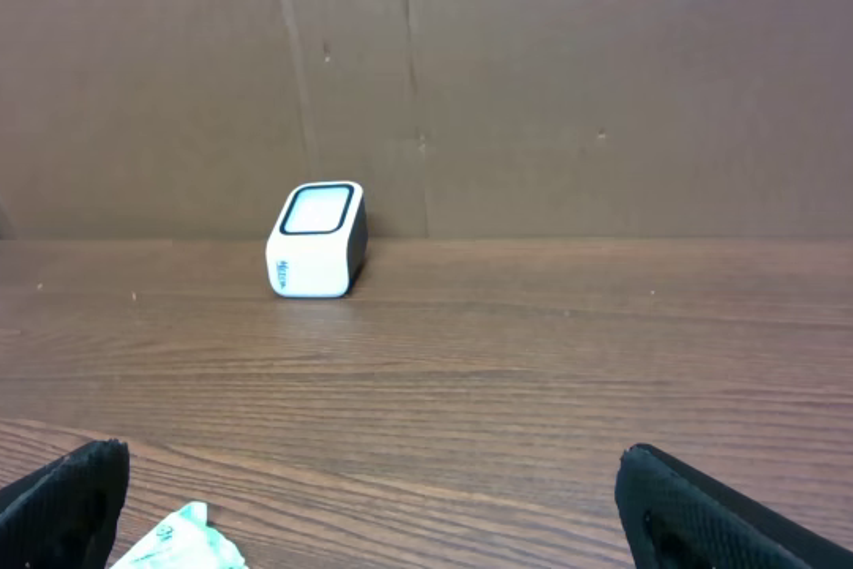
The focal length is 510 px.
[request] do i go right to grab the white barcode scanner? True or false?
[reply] False.
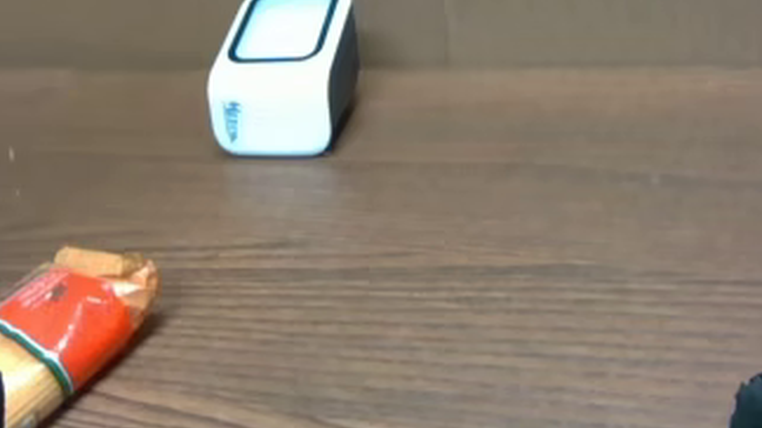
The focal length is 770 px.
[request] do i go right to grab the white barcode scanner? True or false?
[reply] False.
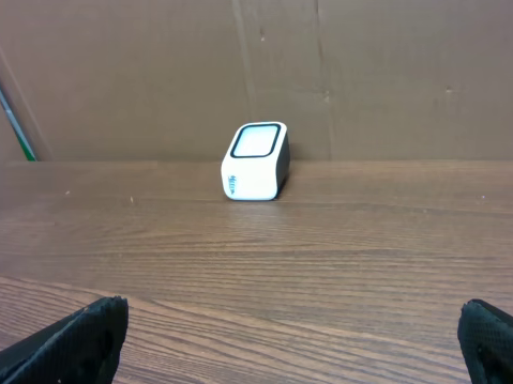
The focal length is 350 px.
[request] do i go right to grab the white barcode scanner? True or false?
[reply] False.
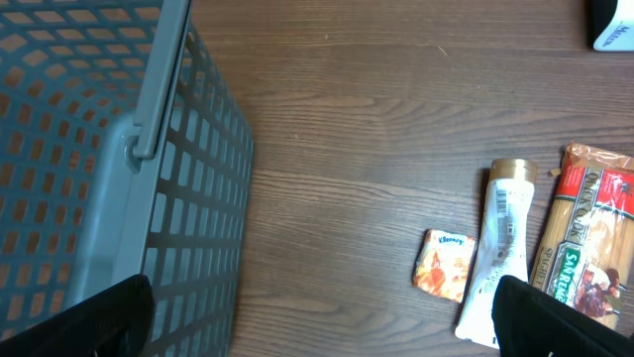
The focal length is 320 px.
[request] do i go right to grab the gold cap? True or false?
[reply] True.
